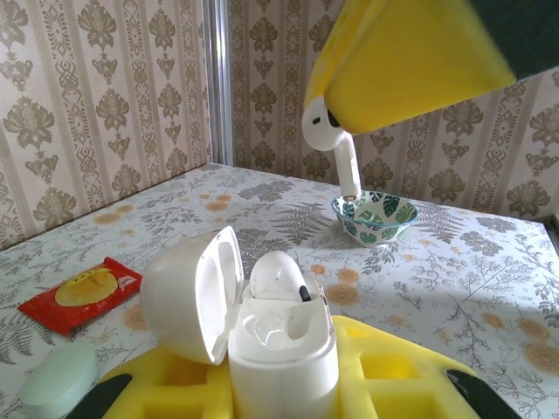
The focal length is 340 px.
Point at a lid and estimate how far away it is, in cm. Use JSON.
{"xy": [192, 291], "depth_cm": 5.6}
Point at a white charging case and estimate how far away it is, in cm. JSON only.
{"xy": [279, 341], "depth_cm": 6.0}
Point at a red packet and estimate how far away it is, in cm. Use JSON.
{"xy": [79, 291], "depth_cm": 36.6}
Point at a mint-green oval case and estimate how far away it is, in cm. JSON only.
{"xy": [57, 375], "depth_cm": 26.4}
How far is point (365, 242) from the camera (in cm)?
48.2
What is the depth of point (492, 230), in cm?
55.7
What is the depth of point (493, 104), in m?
0.597
